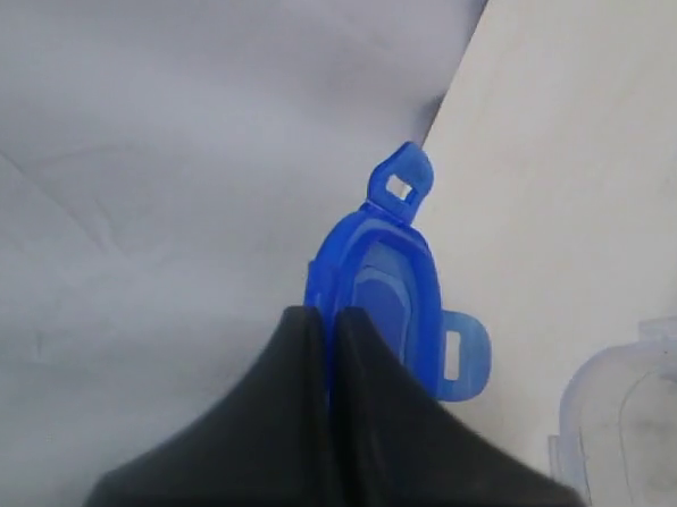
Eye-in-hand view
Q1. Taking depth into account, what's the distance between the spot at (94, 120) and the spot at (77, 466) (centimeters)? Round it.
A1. Roughly 27 centimeters in a straight line.

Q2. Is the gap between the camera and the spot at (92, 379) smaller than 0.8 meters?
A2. yes

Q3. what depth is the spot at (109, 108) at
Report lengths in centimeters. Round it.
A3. Close to 37 centimeters.

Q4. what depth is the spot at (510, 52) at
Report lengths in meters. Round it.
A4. It's 0.47 meters away.

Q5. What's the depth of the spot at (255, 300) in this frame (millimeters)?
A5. Its depth is about 488 millimeters.

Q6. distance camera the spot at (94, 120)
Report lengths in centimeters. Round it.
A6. Around 37 centimeters.

